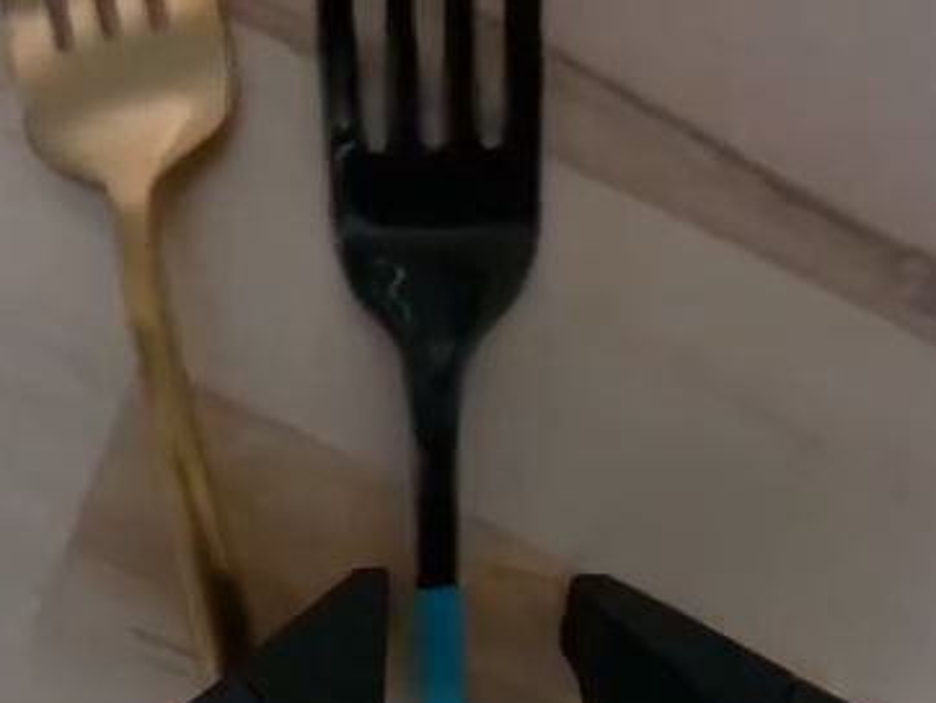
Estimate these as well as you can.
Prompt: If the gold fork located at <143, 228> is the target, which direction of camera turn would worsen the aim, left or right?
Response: right

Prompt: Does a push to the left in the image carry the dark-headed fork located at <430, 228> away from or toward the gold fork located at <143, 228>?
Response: toward

